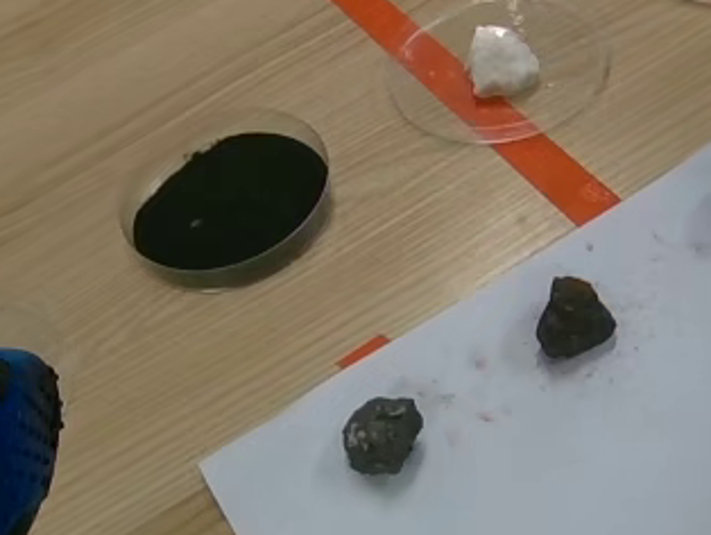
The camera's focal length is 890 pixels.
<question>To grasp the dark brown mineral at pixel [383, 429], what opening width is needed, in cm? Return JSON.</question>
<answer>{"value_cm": 2.3}</answer>
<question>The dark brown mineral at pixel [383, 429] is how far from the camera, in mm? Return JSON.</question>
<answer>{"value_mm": 281}</answer>
